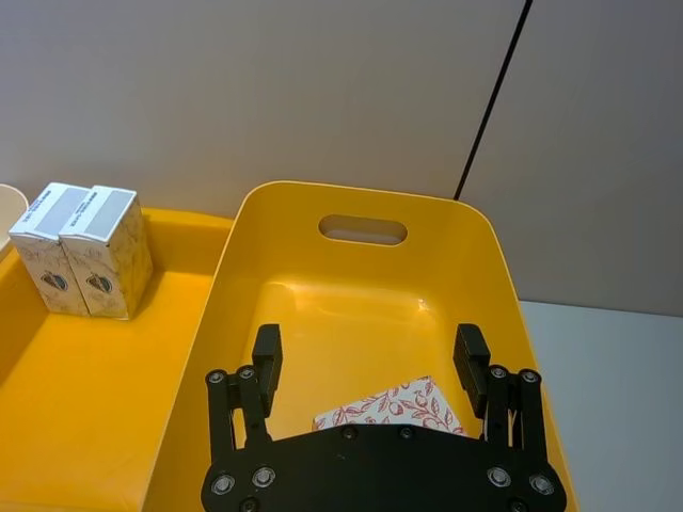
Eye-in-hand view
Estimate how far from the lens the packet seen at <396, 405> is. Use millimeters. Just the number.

309

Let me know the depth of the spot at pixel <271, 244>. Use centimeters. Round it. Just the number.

39

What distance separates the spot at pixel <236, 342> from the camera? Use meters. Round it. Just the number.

0.34

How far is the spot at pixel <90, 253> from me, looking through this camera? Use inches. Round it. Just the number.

12

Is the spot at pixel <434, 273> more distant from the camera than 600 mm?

nope

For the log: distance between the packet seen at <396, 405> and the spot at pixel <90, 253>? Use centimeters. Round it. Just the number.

25

